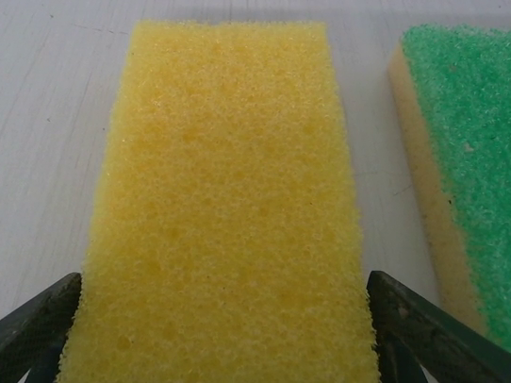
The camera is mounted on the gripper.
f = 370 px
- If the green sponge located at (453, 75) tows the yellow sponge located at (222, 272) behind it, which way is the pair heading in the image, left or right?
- Right
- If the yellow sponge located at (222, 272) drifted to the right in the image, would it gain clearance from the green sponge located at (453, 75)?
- No
